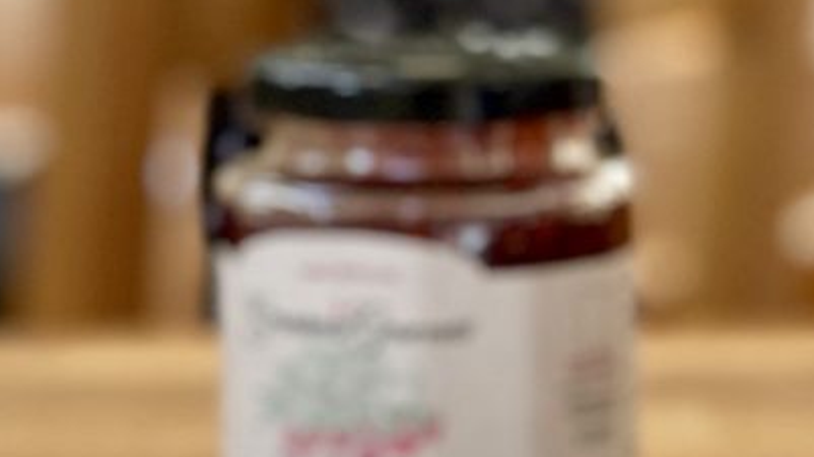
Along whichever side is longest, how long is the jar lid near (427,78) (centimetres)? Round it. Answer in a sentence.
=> The longest side of the jar lid near (427,78) is approximately 5 centimetres.
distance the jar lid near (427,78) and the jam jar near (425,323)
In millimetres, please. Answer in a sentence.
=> As the crow flies, the jar lid near (427,78) to the jam jar near (425,323) is 39 millimetres.
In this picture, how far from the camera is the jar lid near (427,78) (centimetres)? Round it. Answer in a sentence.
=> Seen from the camera, the jar lid near (427,78) lies at a depth of 66 centimetres.
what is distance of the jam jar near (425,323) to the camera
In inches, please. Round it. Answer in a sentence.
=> Along the camera's viewing axis, the jam jar near (425,323) is 26 inches out.
